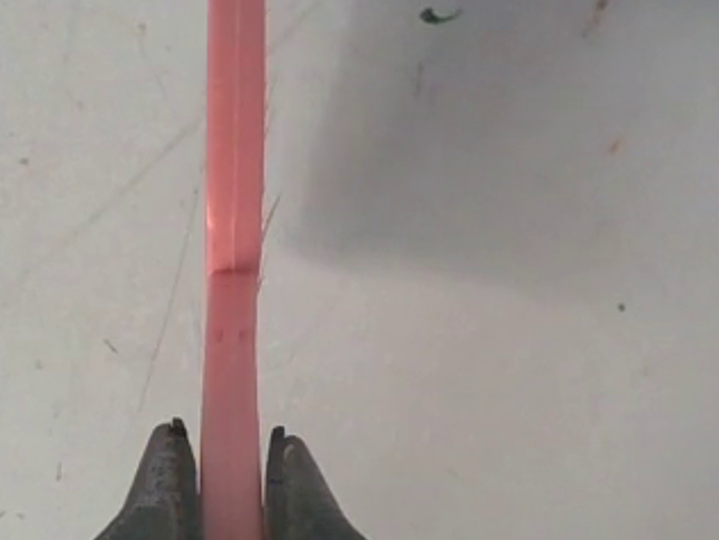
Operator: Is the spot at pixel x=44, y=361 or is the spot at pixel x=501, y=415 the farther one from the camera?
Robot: spot at pixel x=44, y=361
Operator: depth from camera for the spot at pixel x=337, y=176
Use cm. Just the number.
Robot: 31.0
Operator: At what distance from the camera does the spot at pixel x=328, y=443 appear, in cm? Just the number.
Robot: 32.0
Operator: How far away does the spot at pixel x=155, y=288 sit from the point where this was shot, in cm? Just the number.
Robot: 34.0
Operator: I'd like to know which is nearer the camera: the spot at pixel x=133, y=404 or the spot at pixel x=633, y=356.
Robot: spot at pixel x=633, y=356
